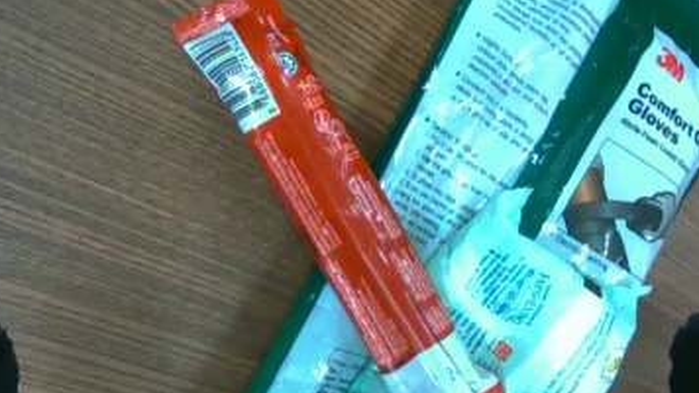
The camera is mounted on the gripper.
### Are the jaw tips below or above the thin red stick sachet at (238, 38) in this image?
The jaw tips appear below the thin red stick sachet at (238, 38) in the image.

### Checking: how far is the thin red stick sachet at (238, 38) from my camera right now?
The thin red stick sachet at (238, 38) sits about 0.19 meters away.

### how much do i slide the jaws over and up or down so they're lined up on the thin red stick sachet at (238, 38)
That's 0.03 meters to the left and 0.01 meters up.

